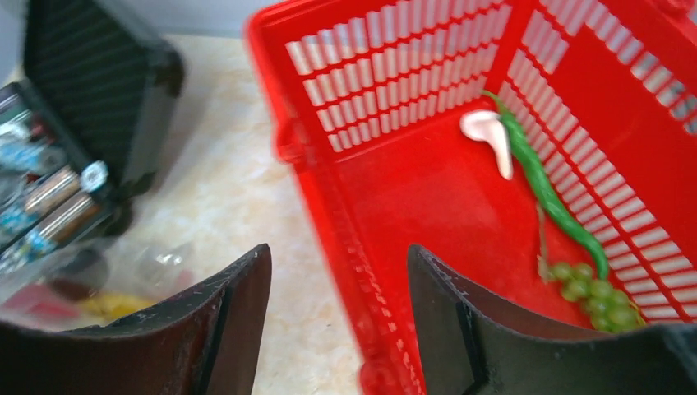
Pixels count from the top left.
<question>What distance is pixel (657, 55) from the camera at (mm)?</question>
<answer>Somewhere near 283mm.</answer>
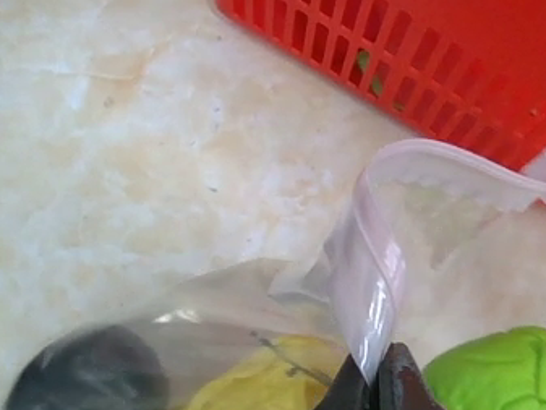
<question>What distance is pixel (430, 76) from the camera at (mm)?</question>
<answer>Somewhere near 407mm.</answer>
